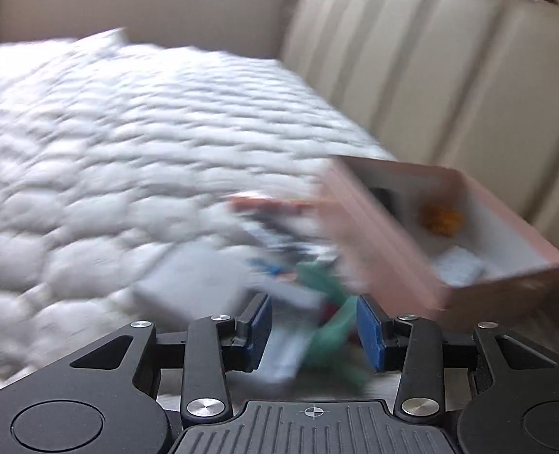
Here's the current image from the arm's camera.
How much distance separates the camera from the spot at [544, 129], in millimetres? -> 321 millimetres
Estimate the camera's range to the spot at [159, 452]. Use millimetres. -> 51 millimetres
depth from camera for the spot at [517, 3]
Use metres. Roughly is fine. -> 0.35 metres
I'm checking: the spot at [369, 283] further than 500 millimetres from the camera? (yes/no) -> no
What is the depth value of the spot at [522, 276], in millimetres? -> 236 millimetres
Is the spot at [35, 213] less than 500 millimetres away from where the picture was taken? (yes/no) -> yes
